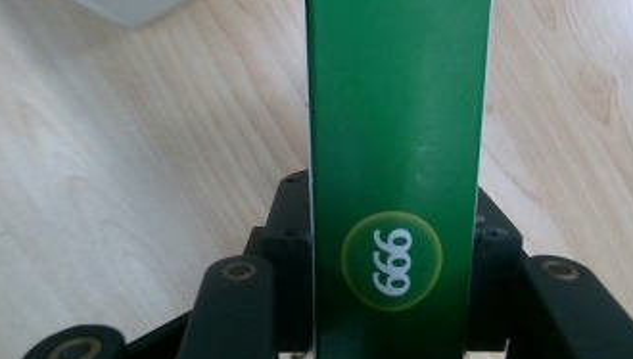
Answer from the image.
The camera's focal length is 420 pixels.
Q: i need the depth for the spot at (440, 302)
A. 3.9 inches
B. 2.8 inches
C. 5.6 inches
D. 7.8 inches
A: B. 2.8 inches
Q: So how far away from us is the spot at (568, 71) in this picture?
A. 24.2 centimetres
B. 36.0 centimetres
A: A. 24.2 centimetres
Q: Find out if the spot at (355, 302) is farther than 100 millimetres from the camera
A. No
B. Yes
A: A. No
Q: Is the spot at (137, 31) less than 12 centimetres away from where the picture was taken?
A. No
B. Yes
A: A. No
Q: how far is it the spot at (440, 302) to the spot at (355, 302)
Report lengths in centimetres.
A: 1.5 centimetres
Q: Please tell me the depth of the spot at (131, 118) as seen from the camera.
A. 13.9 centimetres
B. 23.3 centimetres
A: B. 23.3 centimetres
